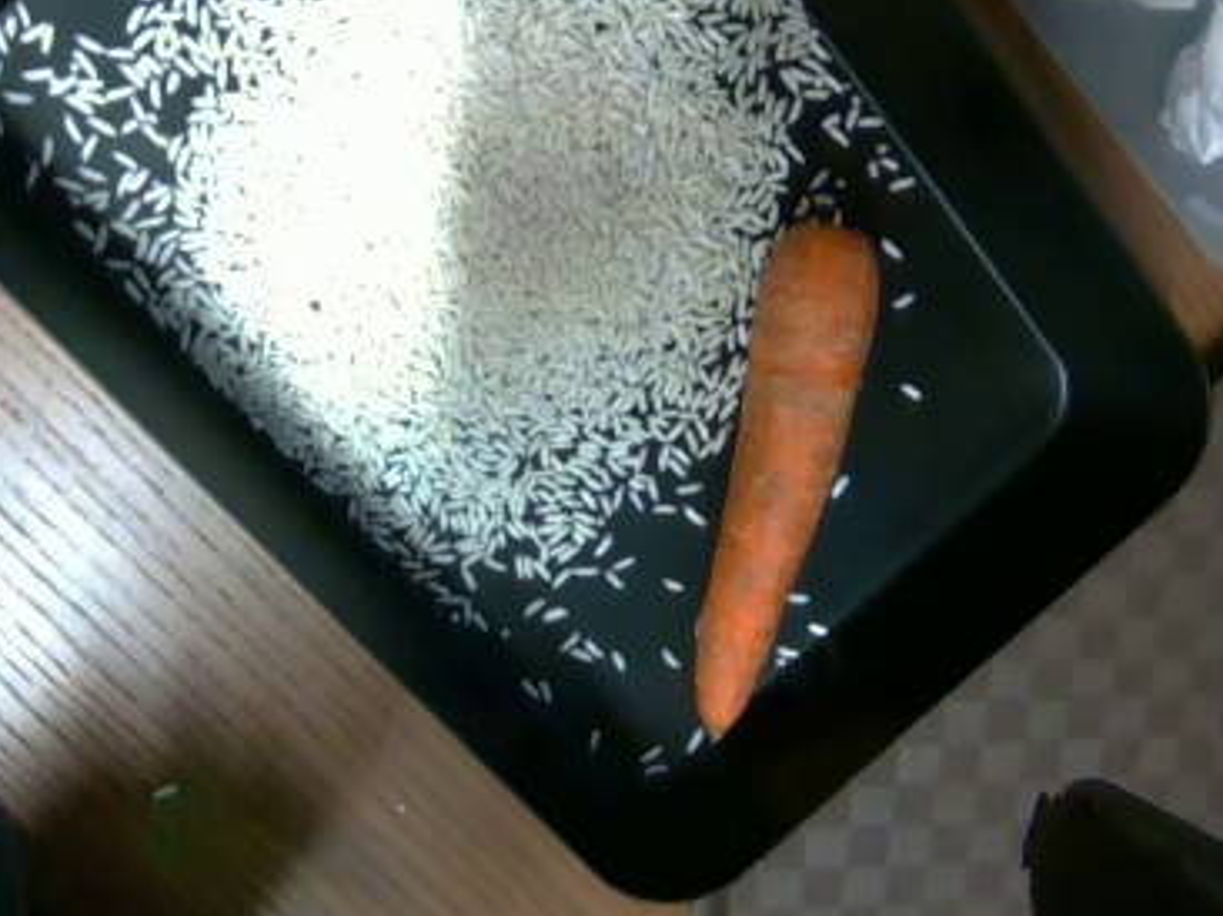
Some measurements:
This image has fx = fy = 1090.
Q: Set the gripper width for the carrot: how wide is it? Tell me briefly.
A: Looks like 2.3 cm.
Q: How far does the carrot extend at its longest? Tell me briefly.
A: I'd guess 13.0 cm.
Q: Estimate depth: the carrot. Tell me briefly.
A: The camera is 24.9 cm from the carrot.
